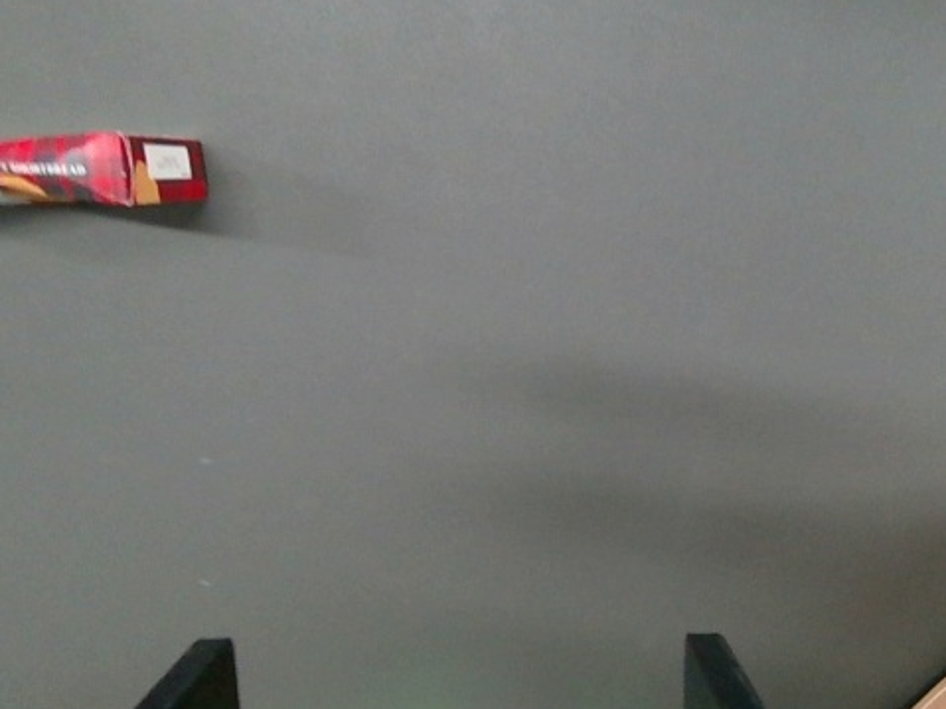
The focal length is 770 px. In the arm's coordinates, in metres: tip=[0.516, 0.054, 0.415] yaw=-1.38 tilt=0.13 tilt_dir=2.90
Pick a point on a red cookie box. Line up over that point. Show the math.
Red cookie box: at (58, 170)
Where the gripper would land: (521, 310)
Gap right in the image ≈ -0.261 m
Gap up in the image ≈ 0.100 m
Image right, in the arm's axes = (cos(yaw), sin(yaw)) = (cos(-1.38), sin(-1.38)) = (0.190, -0.982)
Image up, in the arm's axes = (-sin(yaw), cos(yaw)) = (0.982, 0.190)
Move = gap right × image right + gap up × image up = -0.261 × (0.190, -0.982) + 0.100 × (0.982, 0.190) = (0.049, 0.275) m
Goal = tip + move = (0.516, 0.054) + (0.049, 0.275) = (0.565, 0.329) m
Distance to move = √(0.049² + 0.275²) = 0.279 m
Lined up before moving (within 0.02 m)? 0.279 ≥ 0.02, so no
